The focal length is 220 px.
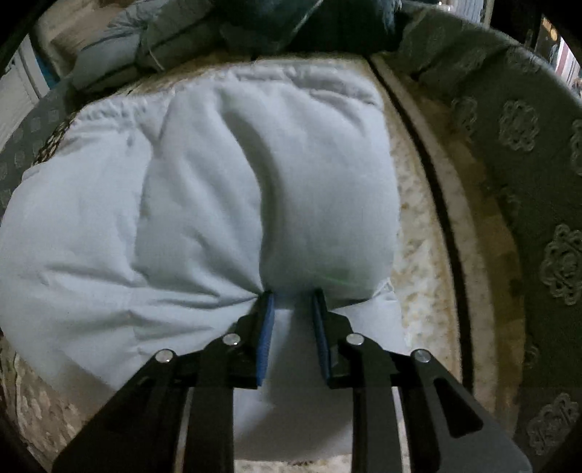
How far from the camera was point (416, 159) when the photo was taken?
9.35 inches

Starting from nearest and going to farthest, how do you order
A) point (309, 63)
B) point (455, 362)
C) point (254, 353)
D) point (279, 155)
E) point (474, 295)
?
point (254, 353)
point (279, 155)
point (455, 362)
point (474, 295)
point (309, 63)

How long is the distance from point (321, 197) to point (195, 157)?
0.07 meters

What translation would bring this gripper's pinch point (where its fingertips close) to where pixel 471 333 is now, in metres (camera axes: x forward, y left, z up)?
(0.017, -0.170, -0.052)

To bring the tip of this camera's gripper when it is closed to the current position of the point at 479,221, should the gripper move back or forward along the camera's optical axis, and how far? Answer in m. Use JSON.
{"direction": "forward", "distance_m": 0.056}

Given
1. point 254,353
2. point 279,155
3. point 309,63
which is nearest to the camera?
point 254,353

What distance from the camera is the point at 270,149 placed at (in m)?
0.10

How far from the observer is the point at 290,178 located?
98 mm

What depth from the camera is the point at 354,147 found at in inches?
3.92

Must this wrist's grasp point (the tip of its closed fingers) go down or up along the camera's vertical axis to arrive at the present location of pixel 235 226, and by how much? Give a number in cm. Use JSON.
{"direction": "up", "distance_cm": 4.3}

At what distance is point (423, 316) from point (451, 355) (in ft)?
0.17

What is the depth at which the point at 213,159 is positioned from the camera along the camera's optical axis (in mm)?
100

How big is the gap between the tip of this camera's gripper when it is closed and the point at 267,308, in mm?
34

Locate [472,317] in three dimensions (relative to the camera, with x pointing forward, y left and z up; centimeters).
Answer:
(15.2, -17.4, -7.5)

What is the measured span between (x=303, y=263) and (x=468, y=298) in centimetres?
18.1

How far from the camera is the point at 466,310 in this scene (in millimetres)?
157

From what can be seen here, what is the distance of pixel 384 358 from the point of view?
0.07 metres

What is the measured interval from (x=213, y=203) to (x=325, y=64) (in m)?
0.50

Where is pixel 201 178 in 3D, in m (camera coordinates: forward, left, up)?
(0.099, 0.043, 0.029)

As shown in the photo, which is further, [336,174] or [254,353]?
[336,174]

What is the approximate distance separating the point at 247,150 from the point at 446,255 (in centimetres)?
20.5

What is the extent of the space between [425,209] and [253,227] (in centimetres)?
19.3

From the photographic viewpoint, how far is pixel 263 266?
4.28 inches

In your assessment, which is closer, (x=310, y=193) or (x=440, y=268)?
(x=310, y=193)

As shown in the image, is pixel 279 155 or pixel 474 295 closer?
pixel 279 155

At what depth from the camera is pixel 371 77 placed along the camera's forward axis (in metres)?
0.35

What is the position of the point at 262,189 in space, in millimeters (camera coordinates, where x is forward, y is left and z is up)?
(103, 13, 23)
